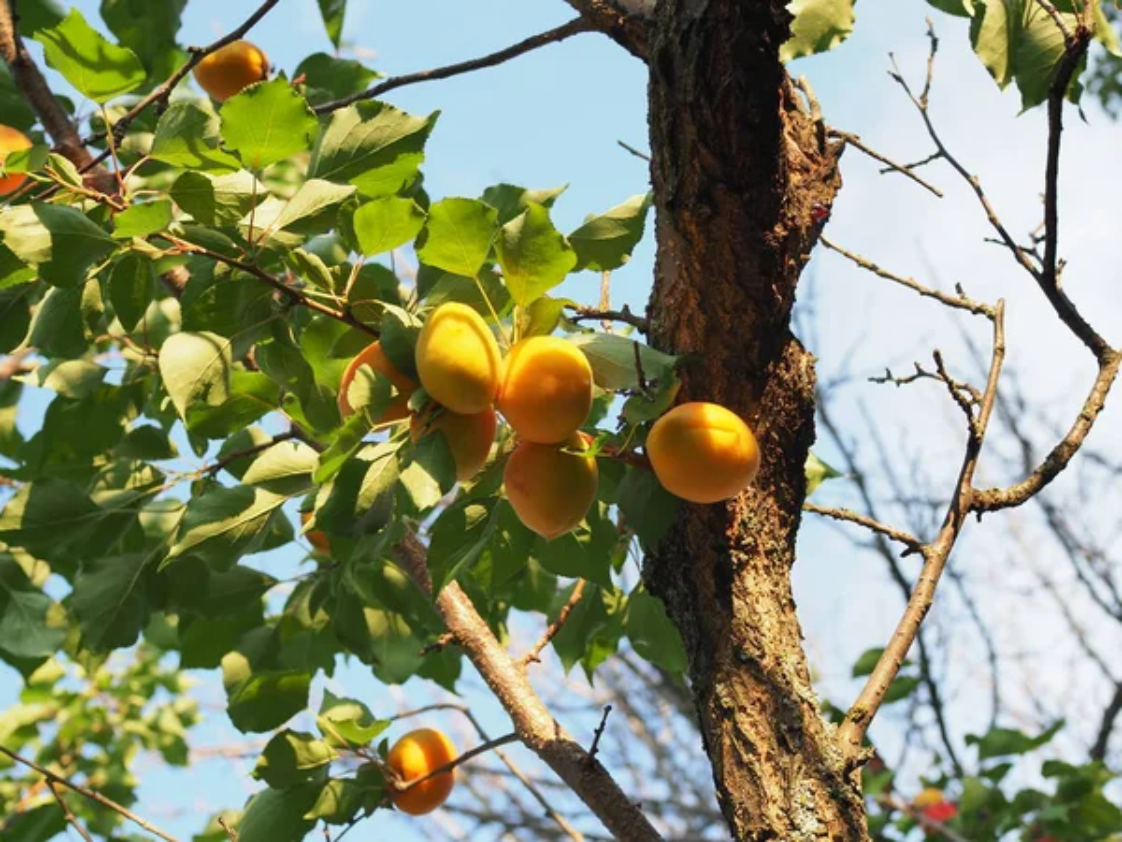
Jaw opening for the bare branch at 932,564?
Around 0.9 cm
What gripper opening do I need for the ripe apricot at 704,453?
Around 4.3 cm
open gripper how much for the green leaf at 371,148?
Around 4.8 cm
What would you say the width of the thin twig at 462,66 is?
Around 0.5 cm
